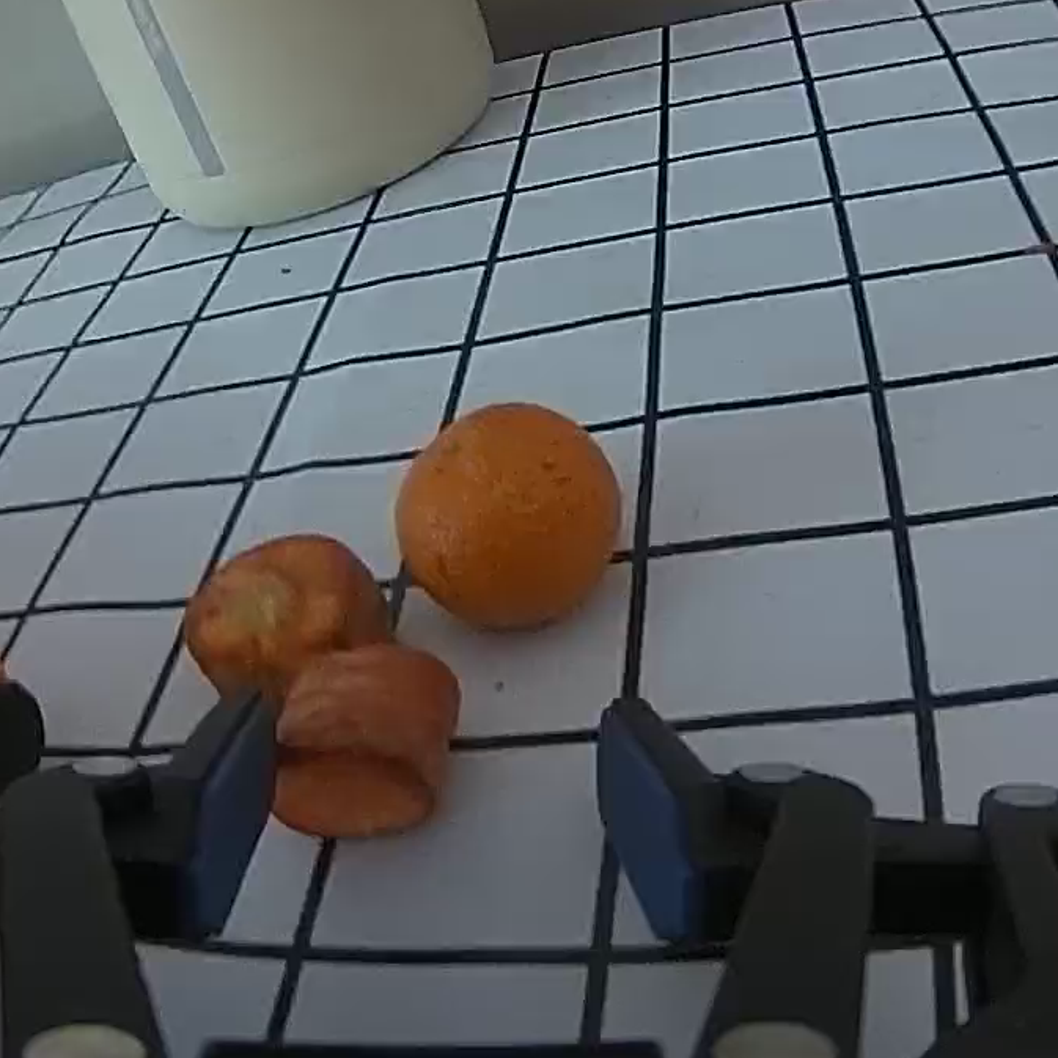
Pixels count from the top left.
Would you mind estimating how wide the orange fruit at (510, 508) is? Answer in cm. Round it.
4 centimeters
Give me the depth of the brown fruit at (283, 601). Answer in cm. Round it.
20 centimeters
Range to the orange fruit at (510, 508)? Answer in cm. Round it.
19 centimeters
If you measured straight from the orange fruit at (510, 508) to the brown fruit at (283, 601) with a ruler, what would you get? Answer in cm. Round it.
4 centimeters
